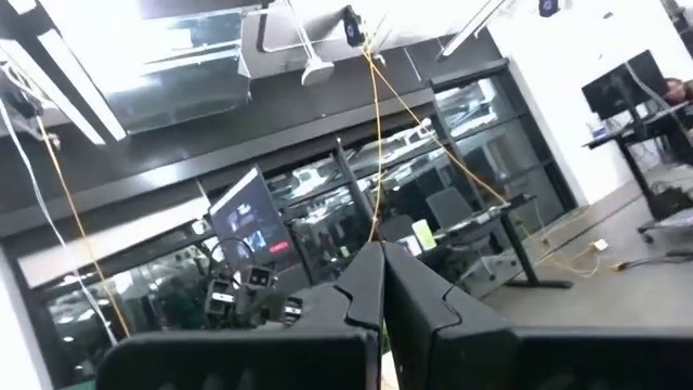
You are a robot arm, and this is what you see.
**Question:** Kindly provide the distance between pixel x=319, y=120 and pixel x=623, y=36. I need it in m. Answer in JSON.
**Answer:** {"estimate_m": 3.50}

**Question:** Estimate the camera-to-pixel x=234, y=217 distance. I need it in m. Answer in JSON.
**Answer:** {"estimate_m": 1.46}

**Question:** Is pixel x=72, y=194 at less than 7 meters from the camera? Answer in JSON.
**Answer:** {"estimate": true}

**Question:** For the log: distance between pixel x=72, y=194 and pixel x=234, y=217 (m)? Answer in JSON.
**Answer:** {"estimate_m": 2.60}

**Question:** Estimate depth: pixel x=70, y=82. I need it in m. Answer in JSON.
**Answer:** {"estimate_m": 1.54}

